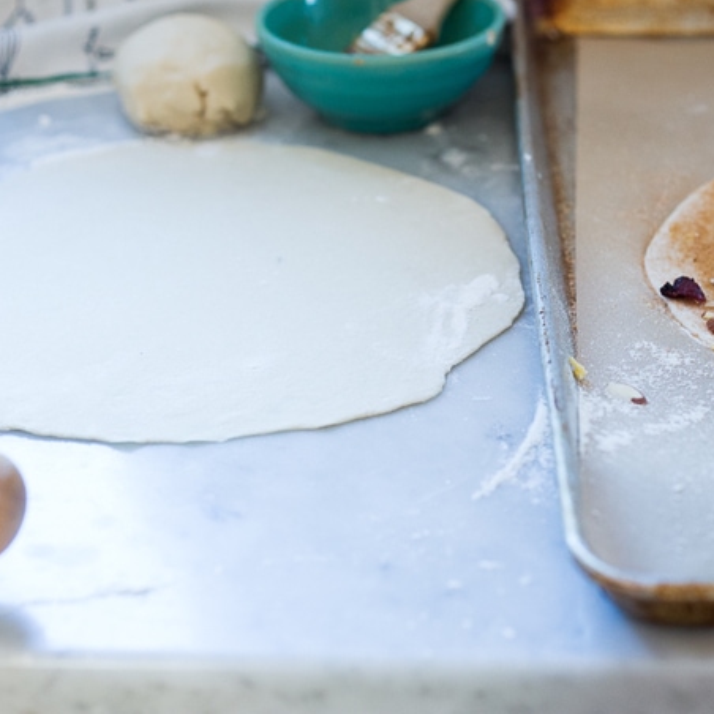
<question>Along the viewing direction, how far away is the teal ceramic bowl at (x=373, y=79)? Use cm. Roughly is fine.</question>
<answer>83 cm</answer>
